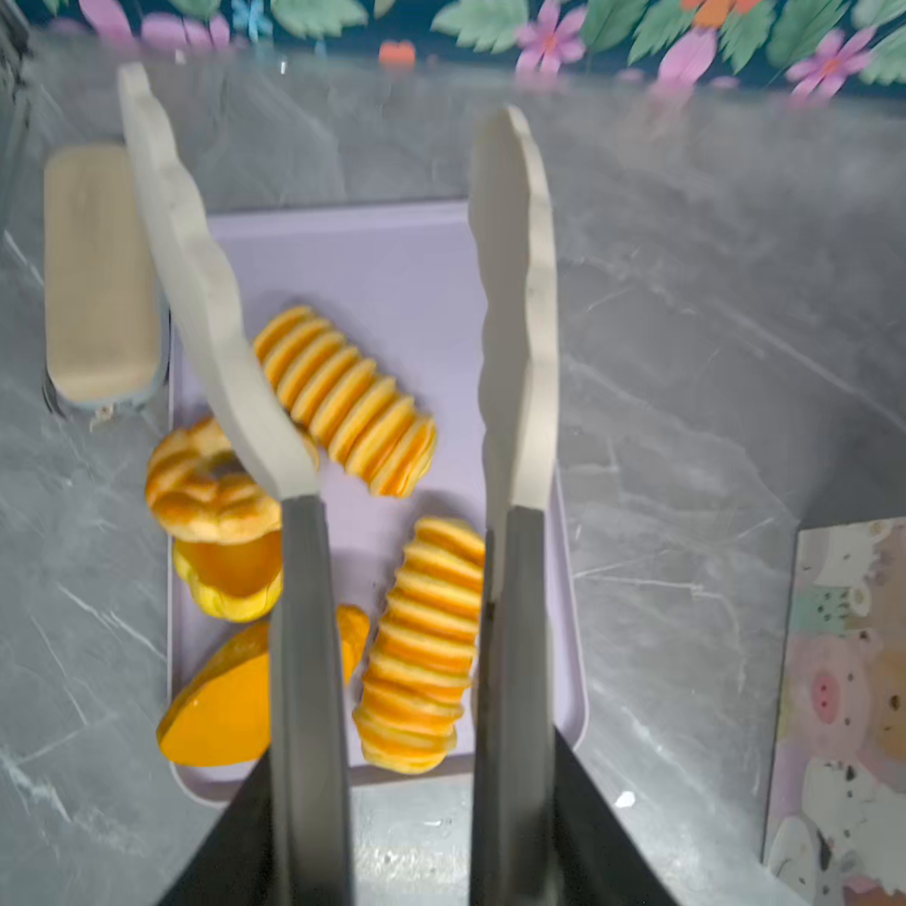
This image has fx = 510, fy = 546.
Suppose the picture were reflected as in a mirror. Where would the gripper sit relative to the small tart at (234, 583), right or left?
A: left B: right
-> A
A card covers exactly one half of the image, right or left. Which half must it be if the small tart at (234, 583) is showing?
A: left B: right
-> B
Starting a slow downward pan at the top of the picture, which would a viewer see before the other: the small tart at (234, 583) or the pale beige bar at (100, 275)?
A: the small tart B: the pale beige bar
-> B
